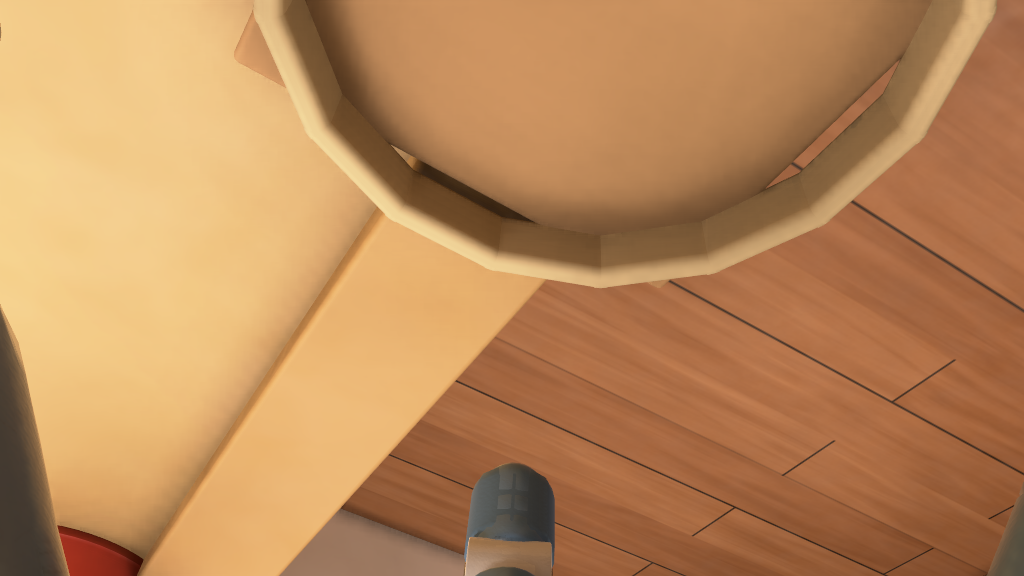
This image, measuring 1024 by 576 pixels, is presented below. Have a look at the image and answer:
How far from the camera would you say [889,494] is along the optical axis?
5.832ft

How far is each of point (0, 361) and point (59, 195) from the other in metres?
0.15

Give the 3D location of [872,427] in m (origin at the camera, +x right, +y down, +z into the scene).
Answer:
(0.683, 0.264, 1.640)

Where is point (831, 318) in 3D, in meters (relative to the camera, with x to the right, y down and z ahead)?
(0.538, 0.051, 1.459)

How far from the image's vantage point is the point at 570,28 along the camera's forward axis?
0.495 ft

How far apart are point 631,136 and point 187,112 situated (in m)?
0.09

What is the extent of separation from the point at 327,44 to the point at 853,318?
143.9 centimetres

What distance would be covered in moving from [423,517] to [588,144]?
185.8cm

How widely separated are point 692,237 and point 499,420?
5.052 ft

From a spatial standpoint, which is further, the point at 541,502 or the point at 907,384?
the point at 907,384

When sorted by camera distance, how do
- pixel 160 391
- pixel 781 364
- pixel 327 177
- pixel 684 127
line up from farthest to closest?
pixel 781 364, pixel 160 391, pixel 327 177, pixel 684 127

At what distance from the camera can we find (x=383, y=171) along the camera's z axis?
0.535 ft

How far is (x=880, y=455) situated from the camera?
1.70 m

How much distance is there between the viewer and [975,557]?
191.4 centimetres

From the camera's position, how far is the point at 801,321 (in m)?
1.47

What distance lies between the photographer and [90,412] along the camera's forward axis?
25.4 centimetres

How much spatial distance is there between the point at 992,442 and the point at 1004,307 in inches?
14.35

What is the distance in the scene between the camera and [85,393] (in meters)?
0.25

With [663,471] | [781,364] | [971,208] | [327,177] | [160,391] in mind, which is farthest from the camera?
[663,471]

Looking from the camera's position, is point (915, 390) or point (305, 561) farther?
point (305, 561)

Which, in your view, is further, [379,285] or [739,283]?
[739,283]

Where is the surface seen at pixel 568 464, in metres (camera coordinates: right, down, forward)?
(0.116, 0.361, 1.771)

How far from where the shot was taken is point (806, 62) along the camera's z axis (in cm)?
15.3
